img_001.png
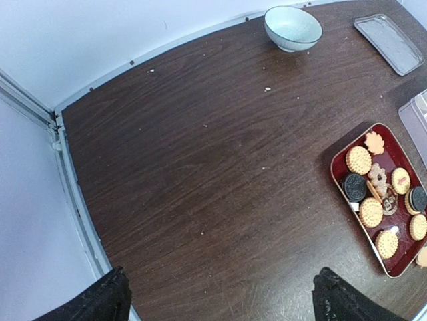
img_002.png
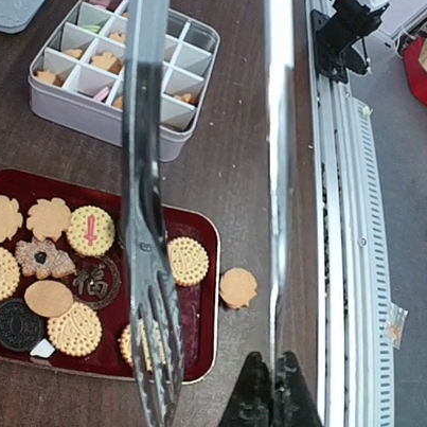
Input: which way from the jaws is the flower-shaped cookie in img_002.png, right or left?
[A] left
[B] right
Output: A
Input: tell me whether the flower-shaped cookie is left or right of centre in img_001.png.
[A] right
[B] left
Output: A
